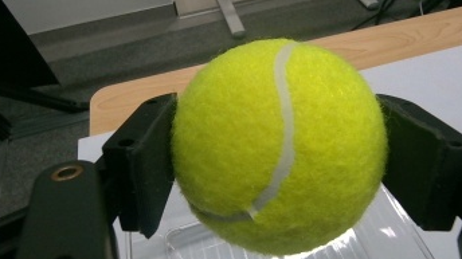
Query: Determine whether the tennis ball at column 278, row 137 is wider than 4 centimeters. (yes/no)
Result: yes
